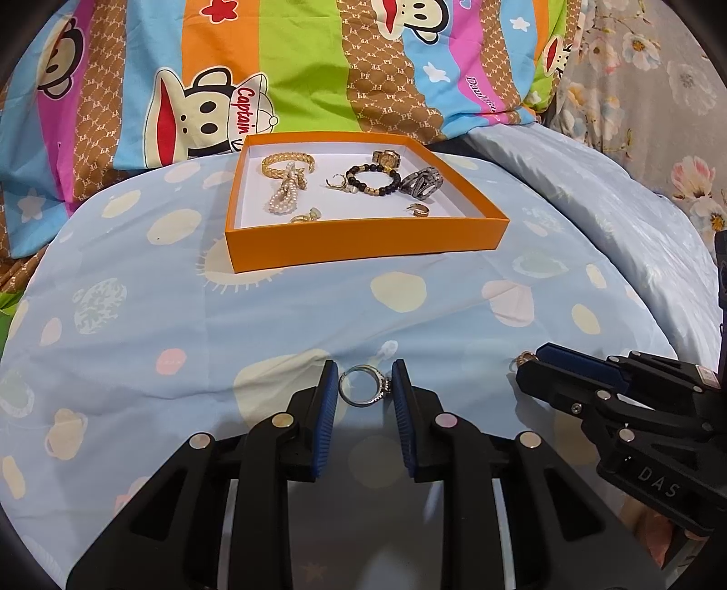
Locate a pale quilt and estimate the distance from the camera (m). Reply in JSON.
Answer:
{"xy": [590, 181], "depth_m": 0.387}

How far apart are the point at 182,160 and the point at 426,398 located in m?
0.43

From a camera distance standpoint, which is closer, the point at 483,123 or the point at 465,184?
the point at 465,184

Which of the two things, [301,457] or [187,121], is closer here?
[301,457]

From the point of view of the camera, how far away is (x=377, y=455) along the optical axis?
4.15 inches

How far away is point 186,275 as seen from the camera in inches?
6.12

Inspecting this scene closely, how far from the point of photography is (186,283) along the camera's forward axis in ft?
0.50

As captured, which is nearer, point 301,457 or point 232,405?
point 301,457

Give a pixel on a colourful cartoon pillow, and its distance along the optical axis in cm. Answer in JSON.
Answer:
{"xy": [272, 68], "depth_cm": 31.2}

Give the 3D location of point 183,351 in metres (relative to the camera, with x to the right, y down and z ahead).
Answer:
(-0.094, 0.030, 0.122)

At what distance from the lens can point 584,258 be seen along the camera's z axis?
24.0 centimetres

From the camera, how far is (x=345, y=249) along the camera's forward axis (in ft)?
0.57

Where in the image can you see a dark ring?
(421, 182)

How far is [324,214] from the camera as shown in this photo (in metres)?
0.22

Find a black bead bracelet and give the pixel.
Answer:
(374, 181)

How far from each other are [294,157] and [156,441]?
0.29 meters

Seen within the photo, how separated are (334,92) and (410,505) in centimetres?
51.8

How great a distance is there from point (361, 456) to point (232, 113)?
451 millimetres

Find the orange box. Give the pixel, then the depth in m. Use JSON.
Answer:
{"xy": [363, 238], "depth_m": 0.171}

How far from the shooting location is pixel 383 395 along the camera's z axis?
0.405ft

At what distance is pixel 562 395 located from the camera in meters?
0.09

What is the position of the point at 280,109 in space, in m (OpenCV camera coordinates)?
(-0.131, -0.292, 0.357)

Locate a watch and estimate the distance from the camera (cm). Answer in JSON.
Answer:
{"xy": [385, 157], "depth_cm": 29.2}
